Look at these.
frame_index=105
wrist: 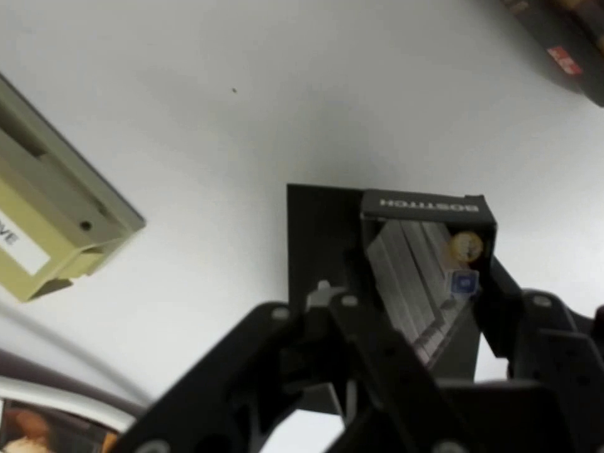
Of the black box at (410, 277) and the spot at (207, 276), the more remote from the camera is the spot at (207, 276).
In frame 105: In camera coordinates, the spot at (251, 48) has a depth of twenty centimetres.
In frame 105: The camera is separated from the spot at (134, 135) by twenty-three centimetres.
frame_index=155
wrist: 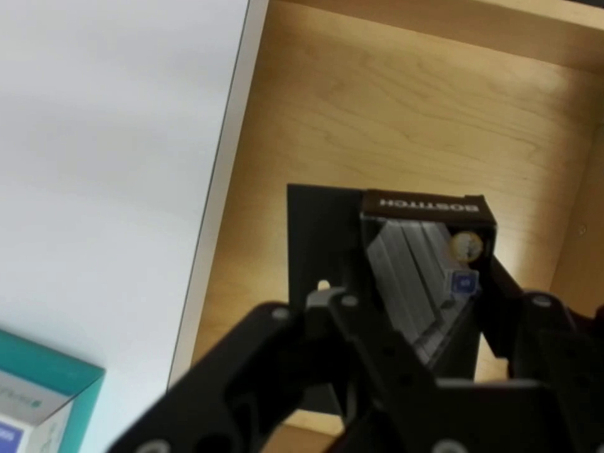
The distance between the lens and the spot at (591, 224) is thirty-four centimetres.
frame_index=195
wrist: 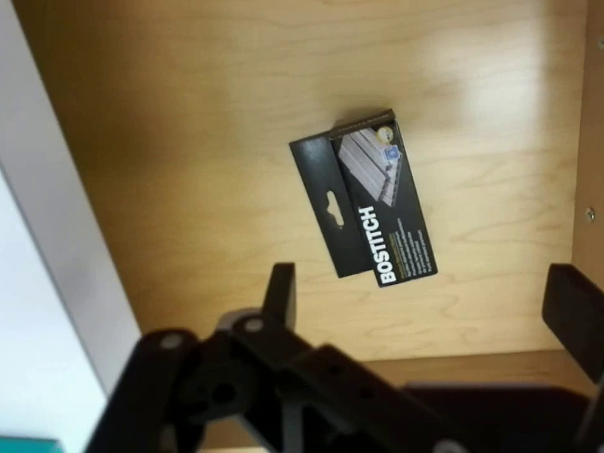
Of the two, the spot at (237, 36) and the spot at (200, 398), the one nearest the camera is the spot at (200, 398).
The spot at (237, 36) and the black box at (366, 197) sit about thirteen centimetres from each other.
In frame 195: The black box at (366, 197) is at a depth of thirty centimetres.
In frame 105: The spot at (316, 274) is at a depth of eighteen centimetres.
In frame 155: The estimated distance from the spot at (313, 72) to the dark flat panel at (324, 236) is twenty-three centimetres.
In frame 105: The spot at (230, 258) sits twenty-four centimetres from the camera.
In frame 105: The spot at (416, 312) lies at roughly fifteen centimetres from the camera.
